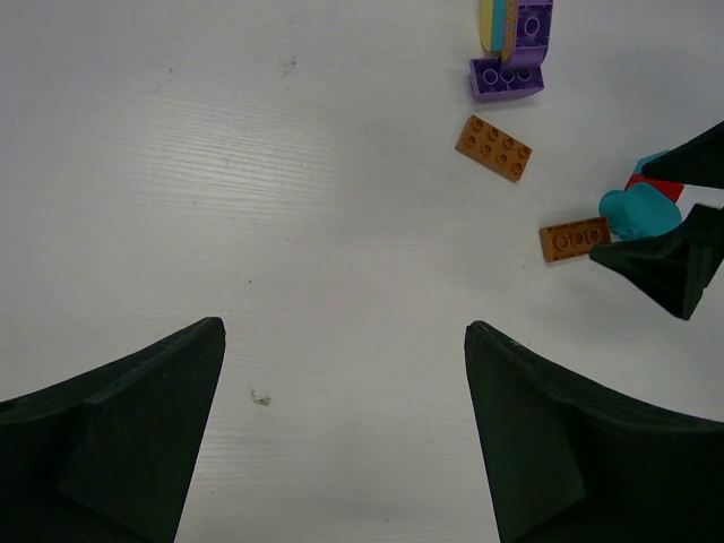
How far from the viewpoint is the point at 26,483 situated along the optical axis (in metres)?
0.062

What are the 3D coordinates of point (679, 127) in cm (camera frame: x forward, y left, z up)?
(42.6, -31.4, 14.8)

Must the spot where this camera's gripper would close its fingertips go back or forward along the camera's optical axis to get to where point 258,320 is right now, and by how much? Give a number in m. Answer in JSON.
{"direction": "forward", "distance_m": 0.198}

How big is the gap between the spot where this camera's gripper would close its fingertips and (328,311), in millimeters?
210

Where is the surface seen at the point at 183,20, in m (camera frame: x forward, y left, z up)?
(0.344, 0.137, 0.203)

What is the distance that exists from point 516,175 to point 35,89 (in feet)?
1.265

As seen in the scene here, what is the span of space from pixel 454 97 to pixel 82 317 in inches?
13.72

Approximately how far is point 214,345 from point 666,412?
118mm

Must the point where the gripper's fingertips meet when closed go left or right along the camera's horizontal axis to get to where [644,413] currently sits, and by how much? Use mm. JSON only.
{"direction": "right", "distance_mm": 54}

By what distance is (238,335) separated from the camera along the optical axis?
34.5 centimetres

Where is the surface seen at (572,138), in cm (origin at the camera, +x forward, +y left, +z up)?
(40.4, -19.9, 12.9)

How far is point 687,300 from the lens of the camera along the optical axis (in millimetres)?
276

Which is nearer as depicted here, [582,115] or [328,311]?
[328,311]

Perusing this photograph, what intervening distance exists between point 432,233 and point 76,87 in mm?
298

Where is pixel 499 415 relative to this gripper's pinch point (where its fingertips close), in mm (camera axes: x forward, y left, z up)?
(-37, -42, -18)

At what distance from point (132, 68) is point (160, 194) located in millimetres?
99

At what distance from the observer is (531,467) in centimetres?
9.2

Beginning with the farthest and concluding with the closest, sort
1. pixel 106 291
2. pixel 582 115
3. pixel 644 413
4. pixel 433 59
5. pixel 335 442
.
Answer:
pixel 582 115, pixel 433 59, pixel 335 442, pixel 106 291, pixel 644 413

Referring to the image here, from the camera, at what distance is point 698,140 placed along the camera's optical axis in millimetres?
304

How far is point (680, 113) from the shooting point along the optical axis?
16.80 inches

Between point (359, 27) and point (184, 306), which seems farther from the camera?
point (359, 27)

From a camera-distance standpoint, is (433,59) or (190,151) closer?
(190,151)

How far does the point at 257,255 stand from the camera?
34.9 cm

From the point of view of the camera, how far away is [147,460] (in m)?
0.097

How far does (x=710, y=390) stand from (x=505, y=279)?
242mm

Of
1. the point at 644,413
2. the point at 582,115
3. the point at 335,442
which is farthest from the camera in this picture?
the point at 582,115

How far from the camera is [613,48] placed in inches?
16.36
